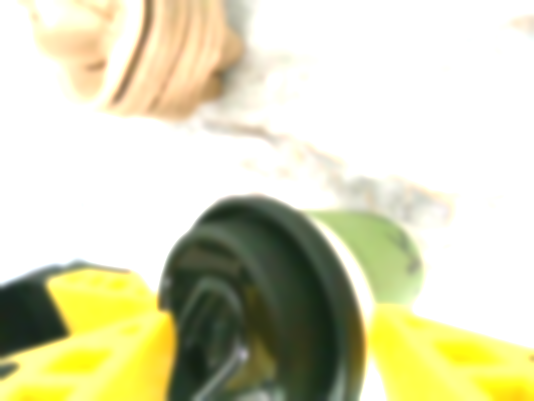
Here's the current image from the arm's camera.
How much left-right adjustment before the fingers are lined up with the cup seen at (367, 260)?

right: 1.4 inches

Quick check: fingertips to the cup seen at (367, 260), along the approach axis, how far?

approximately 1.2 inches

